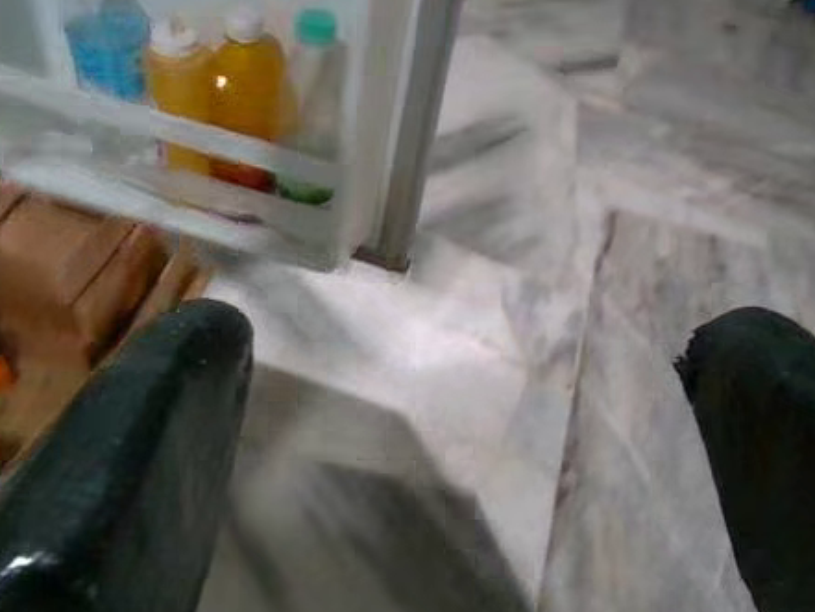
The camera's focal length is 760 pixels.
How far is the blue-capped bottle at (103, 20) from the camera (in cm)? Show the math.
True size ≈ 6.3 cm
Edges: (63, 20), (148, 20)
Size in pixels = 148 - 63 = 85 px
Depth = focal length * true size / size in pixels = 760 * 6.3 / 85 = 56.3 cm
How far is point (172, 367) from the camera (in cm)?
7.5
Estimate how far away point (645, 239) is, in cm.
130.6
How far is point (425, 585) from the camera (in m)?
0.85
